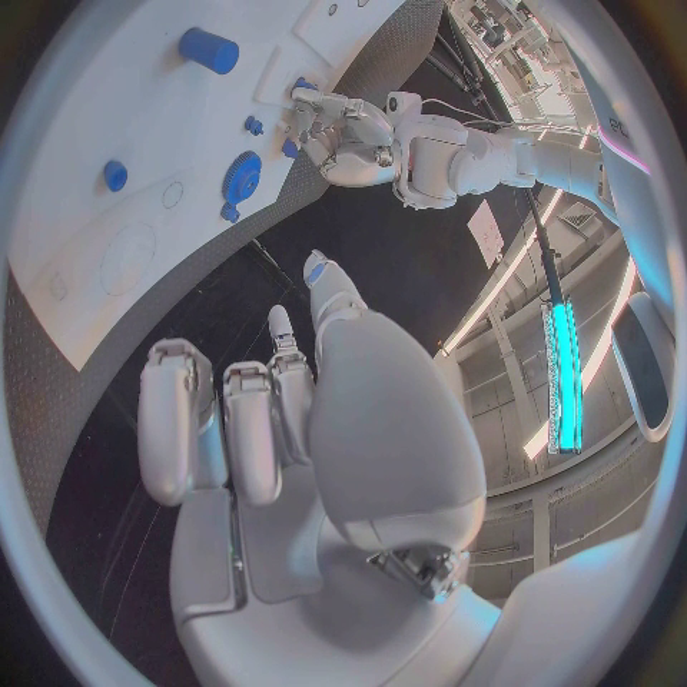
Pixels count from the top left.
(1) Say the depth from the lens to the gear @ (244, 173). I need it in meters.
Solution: Roughly 0.179 meters.
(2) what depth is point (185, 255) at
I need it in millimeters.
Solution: 193 millimeters or so.
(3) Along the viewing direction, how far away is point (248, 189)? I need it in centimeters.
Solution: It's roughly 20.2 centimeters from the lens.
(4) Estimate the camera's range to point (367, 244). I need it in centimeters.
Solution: Maybe 95.7 centimeters.
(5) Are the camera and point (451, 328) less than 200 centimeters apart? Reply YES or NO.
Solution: YES
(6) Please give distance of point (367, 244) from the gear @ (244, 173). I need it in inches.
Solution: Somewhere around 33.9 inches.
